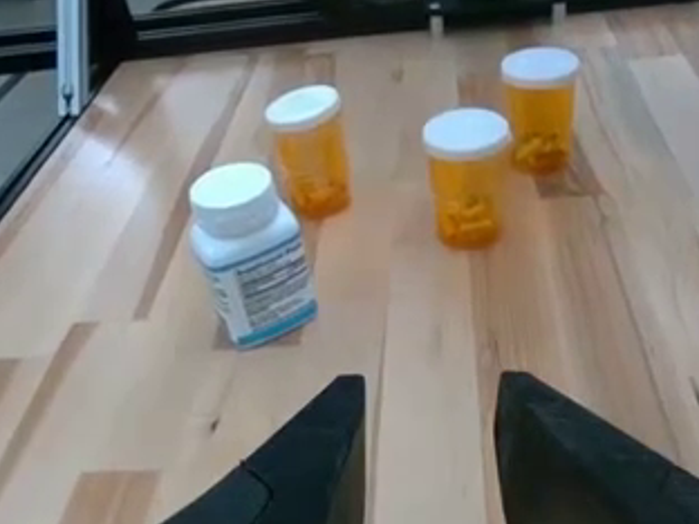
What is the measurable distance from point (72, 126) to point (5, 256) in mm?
188

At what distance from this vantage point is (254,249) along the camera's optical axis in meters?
0.339

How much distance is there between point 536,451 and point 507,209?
14.26 inches

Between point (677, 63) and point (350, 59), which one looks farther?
point (350, 59)

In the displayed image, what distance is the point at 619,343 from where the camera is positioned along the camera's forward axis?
13.29 inches

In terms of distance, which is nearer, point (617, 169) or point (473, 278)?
point (473, 278)

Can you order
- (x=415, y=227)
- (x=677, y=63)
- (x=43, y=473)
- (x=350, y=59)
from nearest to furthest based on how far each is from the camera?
1. (x=43, y=473)
2. (x=415, y=227)
3. (x=677, y=63)
4. (x=350, y=59)

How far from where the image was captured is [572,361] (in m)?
0.334

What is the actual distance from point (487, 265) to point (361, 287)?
0.227ft

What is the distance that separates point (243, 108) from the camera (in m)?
0.604

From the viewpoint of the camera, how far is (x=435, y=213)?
0.412m

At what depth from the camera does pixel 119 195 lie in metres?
0.517

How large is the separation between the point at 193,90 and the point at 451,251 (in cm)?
34.0

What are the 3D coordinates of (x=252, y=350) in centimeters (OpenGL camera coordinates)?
(-4.9, -4.5, -37.1)

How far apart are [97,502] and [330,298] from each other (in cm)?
15.4

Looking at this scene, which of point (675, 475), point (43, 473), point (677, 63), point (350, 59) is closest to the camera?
point (675, 475)

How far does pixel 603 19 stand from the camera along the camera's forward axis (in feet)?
2.114

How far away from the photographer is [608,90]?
1.759 ft

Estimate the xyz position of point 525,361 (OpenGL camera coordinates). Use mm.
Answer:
(82, -47, -338)

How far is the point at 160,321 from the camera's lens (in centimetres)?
40.0

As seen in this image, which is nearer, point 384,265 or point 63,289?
point 384,265

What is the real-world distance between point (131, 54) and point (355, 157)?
0.337 meters

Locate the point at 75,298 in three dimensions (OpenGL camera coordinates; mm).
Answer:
(-160, -22, -429)
